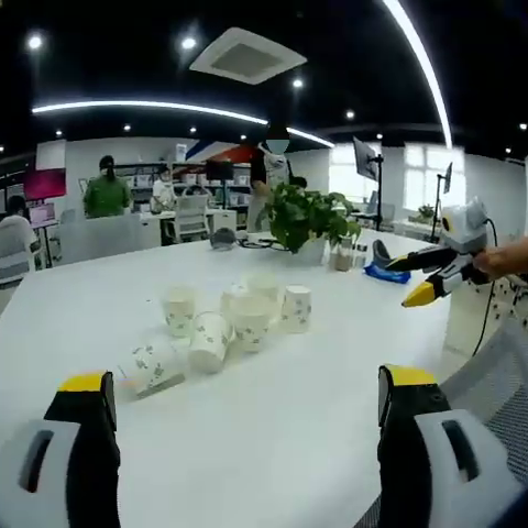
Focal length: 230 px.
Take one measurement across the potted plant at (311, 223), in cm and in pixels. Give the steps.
Physical size: about 22.7 cm
Edge pixels: (307, 250), (318, 191)
Apparent size = sqrt((318 - 307)^2 + (250 - 191)^2) = 60 px
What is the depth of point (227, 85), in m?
3.087
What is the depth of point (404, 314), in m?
0.486
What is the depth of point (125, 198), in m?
2.185
